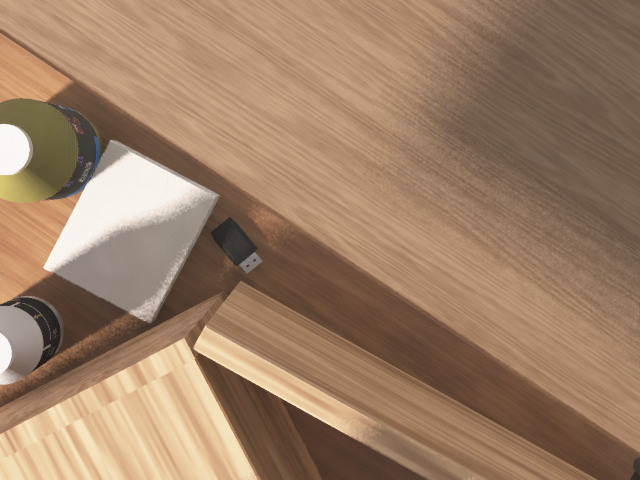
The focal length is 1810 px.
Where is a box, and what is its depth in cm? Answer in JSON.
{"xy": [131, 231], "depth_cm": 123.1}
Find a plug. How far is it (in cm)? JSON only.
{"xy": [236, 245], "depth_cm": 125.8}
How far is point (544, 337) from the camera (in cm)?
207.3
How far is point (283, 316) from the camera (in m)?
1.180
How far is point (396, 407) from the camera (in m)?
1.018
